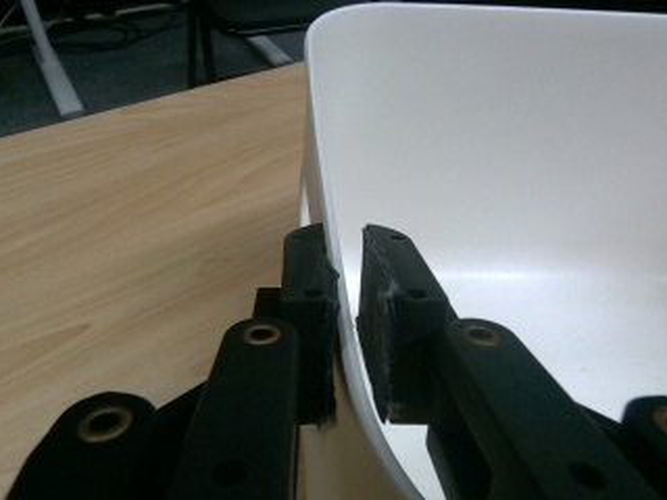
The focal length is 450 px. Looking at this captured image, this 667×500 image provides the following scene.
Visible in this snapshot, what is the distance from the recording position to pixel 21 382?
20.5 centimetres

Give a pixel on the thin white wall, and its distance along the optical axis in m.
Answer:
(528, 157), 0.238 m

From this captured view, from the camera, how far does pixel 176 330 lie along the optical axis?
234 mm

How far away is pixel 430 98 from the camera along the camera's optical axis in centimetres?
21.3

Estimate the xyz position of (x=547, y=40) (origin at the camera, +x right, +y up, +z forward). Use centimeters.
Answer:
(9.3, 9.2, 20.4)

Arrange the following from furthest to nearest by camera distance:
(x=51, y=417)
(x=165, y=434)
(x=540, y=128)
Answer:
(x=540, y=128), (x=51, y=417), (x=165, y=434)

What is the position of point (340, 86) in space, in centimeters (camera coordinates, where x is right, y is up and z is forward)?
(0.3, 7.1, 19.8)

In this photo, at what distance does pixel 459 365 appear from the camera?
0.069 meters

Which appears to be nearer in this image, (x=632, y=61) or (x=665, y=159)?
(x=632, y=61)

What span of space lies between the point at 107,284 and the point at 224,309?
6.9 cm

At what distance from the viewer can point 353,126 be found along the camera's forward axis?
212 mm

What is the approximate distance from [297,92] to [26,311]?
282 millimetres

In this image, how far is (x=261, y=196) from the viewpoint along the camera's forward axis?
31.1cm

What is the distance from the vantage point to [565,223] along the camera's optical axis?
265mm

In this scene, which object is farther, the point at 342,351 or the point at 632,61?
the point at 632,61

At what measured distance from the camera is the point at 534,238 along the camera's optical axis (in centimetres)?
26.9

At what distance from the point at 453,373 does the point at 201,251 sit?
225mm

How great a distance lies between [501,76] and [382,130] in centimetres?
5.8
